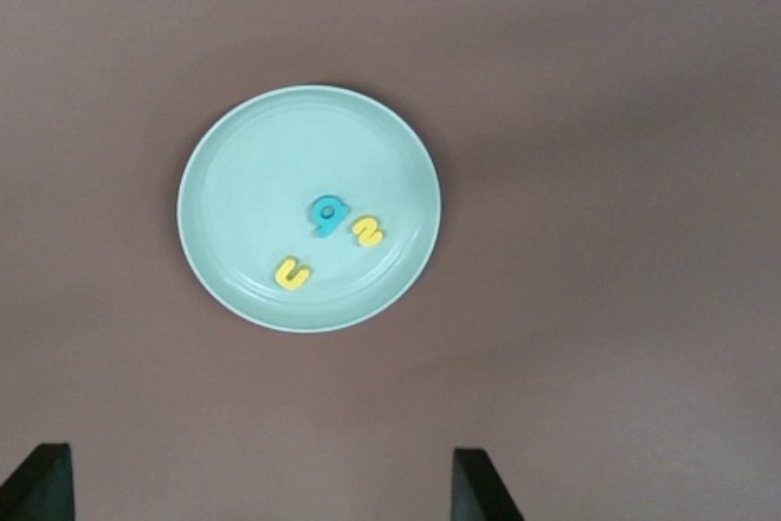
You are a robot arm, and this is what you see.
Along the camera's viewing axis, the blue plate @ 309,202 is 50.8 centimeters out.
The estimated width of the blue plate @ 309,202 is 19.7 centimeters.
